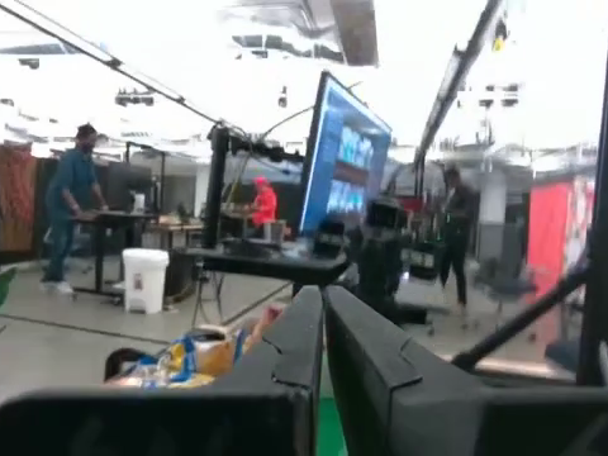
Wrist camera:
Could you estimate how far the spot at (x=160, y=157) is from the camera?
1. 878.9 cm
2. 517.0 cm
2.
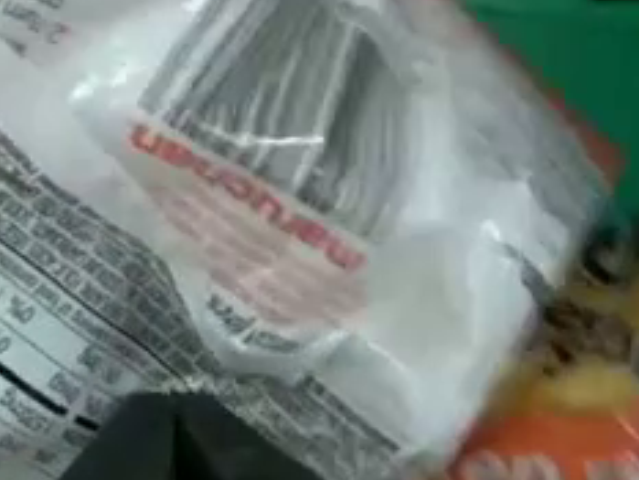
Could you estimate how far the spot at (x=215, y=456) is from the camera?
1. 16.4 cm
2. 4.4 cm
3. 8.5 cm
3.
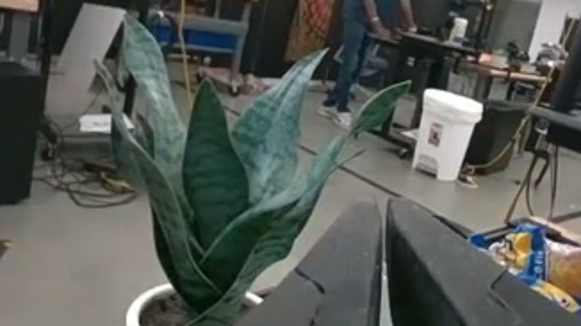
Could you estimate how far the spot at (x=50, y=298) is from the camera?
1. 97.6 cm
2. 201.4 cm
2.
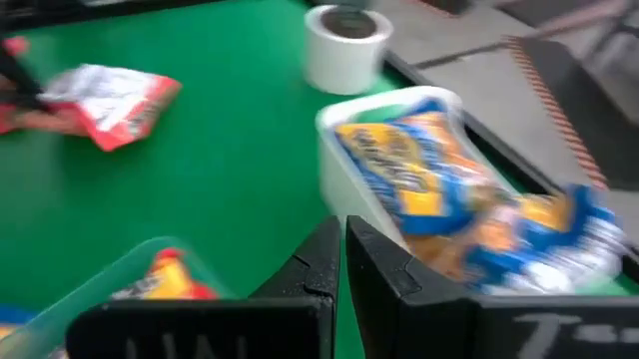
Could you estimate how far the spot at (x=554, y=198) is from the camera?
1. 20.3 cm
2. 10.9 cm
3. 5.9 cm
1.
